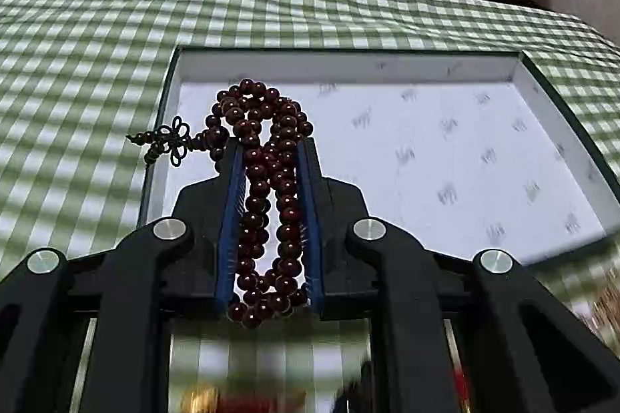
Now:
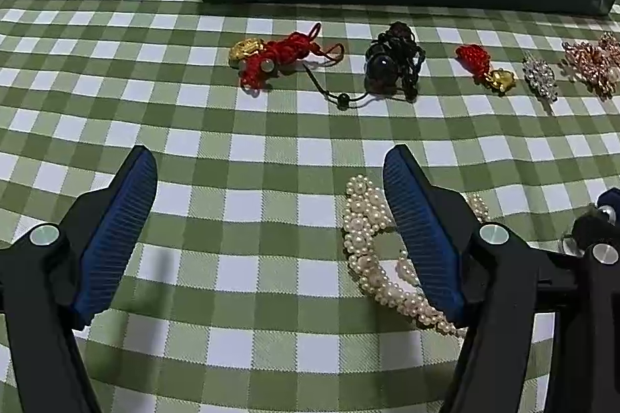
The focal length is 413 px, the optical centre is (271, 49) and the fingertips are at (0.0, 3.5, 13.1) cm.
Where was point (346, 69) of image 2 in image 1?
out of view
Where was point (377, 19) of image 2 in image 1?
[351, 335]
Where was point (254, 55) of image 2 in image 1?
out of view
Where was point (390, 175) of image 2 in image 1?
out of view
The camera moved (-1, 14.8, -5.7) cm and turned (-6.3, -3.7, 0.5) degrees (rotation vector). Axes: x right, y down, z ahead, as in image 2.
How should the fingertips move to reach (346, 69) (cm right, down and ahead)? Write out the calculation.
Same point in image 1: out of view, so can't triangulate
Depth by eye ≈ 20.9 cm
Right of the camera = (x − centre x) × depth / focal length = (346 − 271) × 20.9 / 413 = 3.8 cm
Down from the camera = (y − centre y) × depth / focal length = (69 − 49) × 20.9 / 413 = 1.0 cm
Offset = (right, down, depth) − fingertips = (3.8, 1.0, 20.9) − (0.0, 3.5, 13.1) = (3.8, -2.5, 7.8) cm
Between the fingers? no
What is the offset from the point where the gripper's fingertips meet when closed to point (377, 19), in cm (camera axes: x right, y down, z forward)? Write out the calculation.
Same point in image 1: (351, 335)
Lens distortion: too large to triangulate
Depth by eye ≈ 24.3 cm
Right of the camera ≈ 6.4 cm
Down from the camera ≈ -1.9 cm
Offset = (right, down, depth) − fingertips = (6.4, -1.9, 24.3) − (0.0, 3.5, 13.1) = (6.4, -5.4, 11.2) cm
Between the fingers? no
